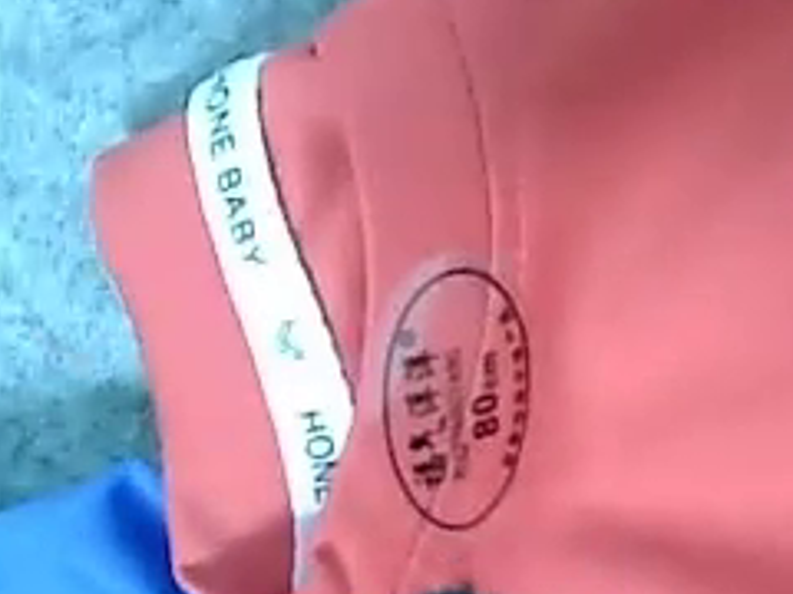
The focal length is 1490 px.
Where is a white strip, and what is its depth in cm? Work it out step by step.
Location: (289, 338)
Edge pixels: (220, 75), (326, 501)
Apparent size = √((326 - 220)² + (501 - 75)²) = 439 px
True size ≈ 5.3 cm
Distance = focal length × true size / apparent size = 1490 × 5.3 / 439 = 18.0 cm
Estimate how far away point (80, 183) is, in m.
0.206
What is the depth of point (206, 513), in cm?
18.1
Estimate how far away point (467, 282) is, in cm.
17.9
